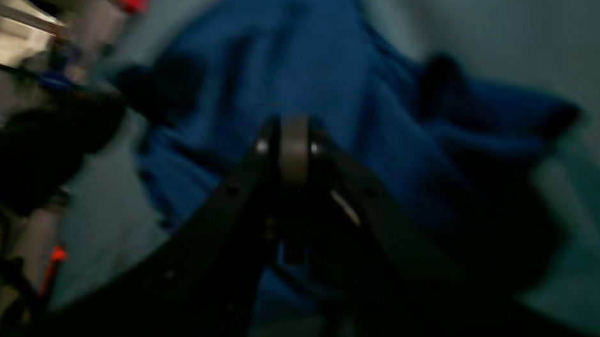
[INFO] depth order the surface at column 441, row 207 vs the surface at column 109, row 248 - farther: surface at column 109, row 248
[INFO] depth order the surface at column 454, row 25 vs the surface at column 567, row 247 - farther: surface at column 454, row 25
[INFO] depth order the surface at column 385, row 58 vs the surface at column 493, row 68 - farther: surface at column 385, row 58
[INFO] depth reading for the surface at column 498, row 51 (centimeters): 13.9
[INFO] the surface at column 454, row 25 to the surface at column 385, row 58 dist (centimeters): 3.3
